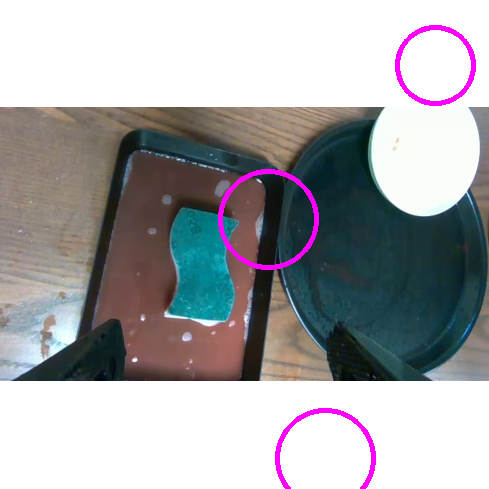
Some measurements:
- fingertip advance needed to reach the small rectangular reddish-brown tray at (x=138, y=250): 0.22m
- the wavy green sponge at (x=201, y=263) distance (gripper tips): 0.23m
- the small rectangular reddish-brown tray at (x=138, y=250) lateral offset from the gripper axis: left by 0.10m
